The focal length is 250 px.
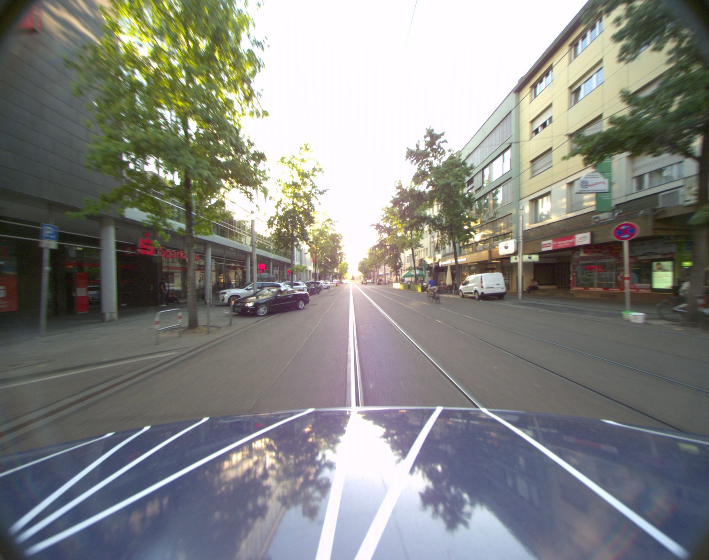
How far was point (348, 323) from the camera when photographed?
949 centimetres

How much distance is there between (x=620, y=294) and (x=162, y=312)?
79.4 ft

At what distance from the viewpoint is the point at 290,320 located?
11.1 metres

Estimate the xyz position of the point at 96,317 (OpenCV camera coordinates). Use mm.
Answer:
(-11975, 1623, 11486)

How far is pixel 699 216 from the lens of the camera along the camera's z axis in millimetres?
6717

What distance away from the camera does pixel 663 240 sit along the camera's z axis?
10185 mm

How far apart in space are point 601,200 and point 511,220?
8287 mm

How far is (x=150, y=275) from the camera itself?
50.8 ft

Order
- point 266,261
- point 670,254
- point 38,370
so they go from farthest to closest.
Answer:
point 266,261 → point 670,254 → point 38,370

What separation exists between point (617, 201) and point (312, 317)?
1676 centimetres

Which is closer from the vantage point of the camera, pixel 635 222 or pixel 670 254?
pixel 635 222

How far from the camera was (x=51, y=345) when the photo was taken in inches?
263

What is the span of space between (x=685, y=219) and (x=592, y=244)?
2.95 metres

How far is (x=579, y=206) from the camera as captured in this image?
15.6m

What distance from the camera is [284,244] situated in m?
22.1

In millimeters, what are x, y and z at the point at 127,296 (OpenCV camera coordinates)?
(-14151, 838, 15459)

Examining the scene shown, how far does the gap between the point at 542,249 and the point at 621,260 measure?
132 inches

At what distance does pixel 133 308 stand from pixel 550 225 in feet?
91.2

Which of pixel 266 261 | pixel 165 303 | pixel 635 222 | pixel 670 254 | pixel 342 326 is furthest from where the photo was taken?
pixel 266 261

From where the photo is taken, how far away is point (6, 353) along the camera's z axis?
19.3 ft

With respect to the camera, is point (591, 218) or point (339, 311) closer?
point (339, 311)

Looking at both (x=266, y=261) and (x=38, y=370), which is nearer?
(x=38, y=370)

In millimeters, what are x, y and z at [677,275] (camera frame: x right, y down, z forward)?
(13768, -313, 10670)
